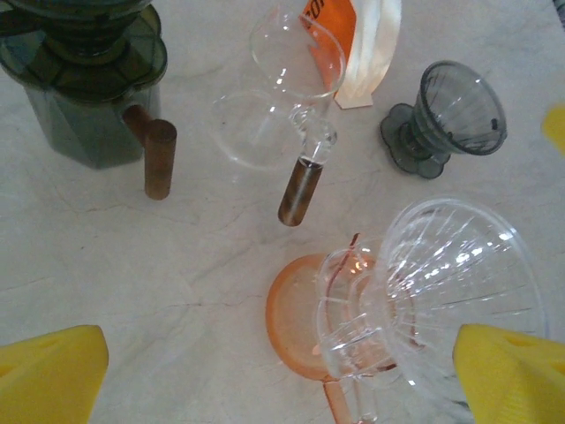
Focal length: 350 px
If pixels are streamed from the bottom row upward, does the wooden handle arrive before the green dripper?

yes

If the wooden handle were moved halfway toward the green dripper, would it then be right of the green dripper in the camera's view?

yes

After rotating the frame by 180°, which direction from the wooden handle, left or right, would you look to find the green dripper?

right

